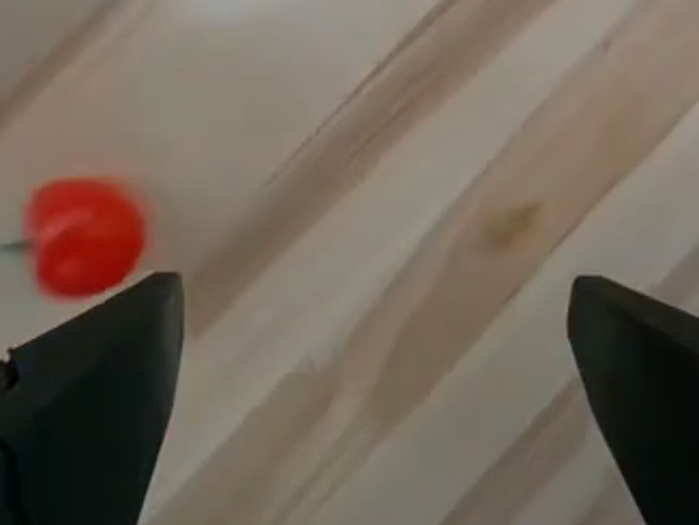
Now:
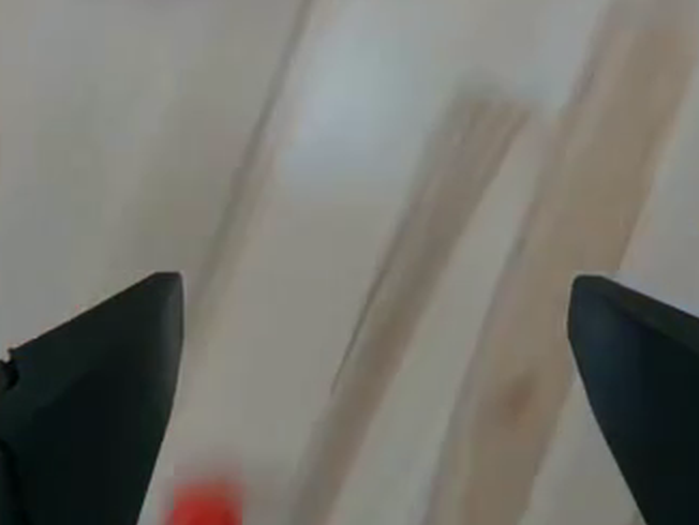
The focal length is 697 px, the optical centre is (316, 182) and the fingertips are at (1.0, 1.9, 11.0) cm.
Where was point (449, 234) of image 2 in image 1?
[524, 6]
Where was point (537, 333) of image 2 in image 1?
[561, 168]
